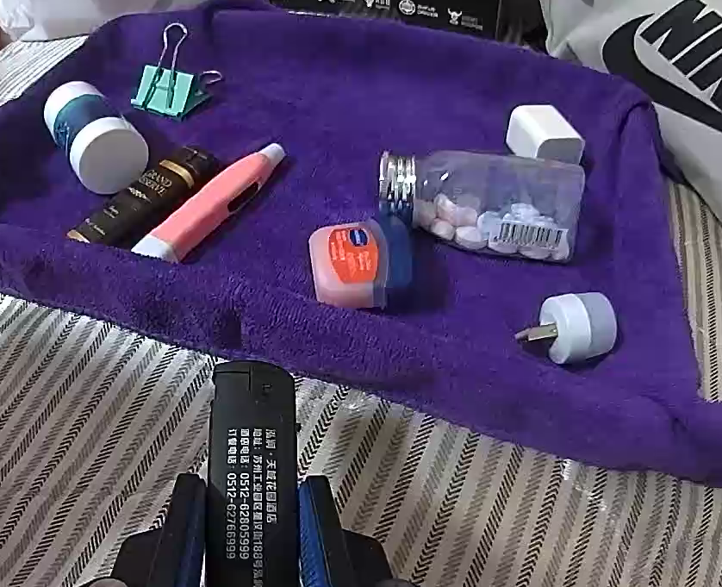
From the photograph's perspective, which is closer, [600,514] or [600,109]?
[600,514]

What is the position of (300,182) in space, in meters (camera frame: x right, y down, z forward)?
(-0.026, -0.050, 0.236)

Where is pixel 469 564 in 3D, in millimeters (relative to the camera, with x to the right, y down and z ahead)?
(36, 79, 142)

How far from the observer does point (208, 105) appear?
0.916ft

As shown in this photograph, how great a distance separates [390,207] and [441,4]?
22.8 centimetres

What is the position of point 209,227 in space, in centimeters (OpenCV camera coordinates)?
(-6.1, -2.8, 20.9)

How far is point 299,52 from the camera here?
0.29 metres

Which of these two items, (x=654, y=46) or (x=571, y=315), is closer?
(x=571, y=315)

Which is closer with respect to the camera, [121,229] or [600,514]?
[600,514]

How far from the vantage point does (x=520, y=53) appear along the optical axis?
0.26 m

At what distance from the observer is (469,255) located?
0.21 meters

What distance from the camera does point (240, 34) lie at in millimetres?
296

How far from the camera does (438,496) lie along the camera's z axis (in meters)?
0.15

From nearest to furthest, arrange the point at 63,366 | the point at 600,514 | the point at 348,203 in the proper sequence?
the point at 600,514 → the point at 63,366 → the point at 348,203

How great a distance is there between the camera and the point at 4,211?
0.23 m

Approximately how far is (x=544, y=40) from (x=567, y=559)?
350 millimetres

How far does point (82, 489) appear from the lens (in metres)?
0.15

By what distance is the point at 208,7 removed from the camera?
0.29 meters

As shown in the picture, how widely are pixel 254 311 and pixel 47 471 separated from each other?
0.306 ft

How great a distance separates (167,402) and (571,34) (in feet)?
1.02

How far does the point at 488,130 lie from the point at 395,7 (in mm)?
155

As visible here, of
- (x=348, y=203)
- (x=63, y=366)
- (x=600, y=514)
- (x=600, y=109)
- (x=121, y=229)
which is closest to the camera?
(x=600, y=514)

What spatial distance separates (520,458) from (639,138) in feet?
0.54
